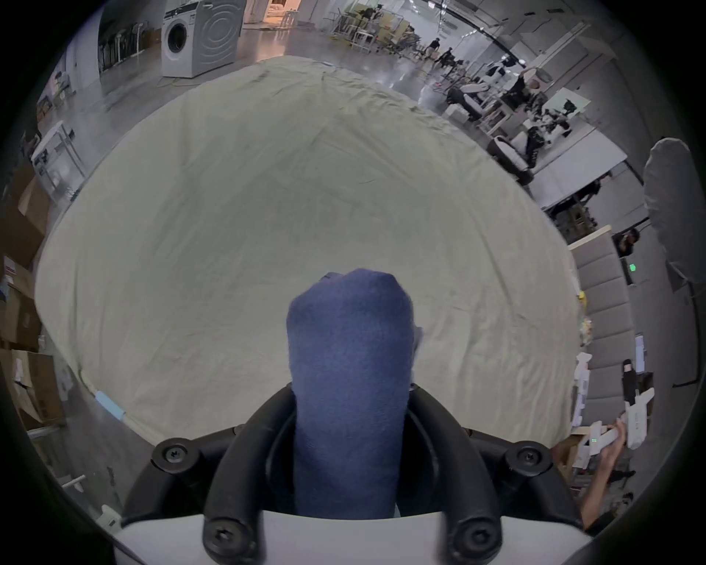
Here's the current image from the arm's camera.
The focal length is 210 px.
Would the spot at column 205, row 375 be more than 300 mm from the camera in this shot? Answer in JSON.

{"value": false}

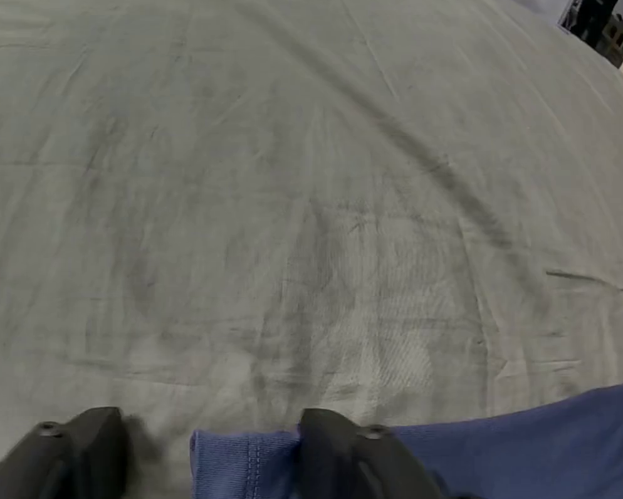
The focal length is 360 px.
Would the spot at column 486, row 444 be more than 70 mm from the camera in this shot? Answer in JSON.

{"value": true}

